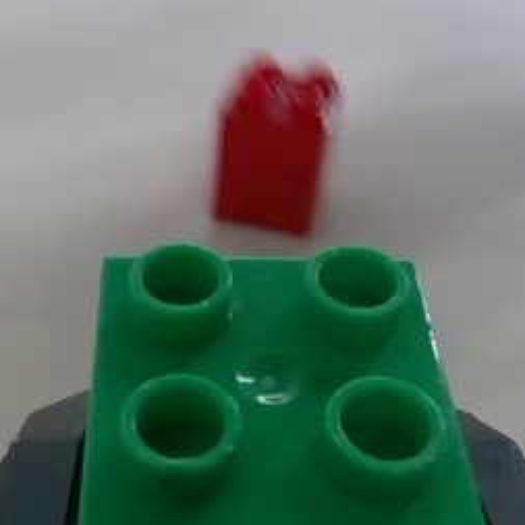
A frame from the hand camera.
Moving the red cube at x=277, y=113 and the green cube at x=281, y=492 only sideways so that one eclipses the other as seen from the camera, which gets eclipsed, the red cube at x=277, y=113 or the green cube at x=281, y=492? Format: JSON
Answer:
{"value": "the red cube"}
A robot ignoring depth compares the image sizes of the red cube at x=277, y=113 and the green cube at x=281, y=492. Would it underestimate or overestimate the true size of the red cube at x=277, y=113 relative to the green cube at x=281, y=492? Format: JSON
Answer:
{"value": "underestimate"}
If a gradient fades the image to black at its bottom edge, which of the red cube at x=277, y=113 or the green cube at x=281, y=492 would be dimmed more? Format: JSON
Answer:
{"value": "the green cube"}
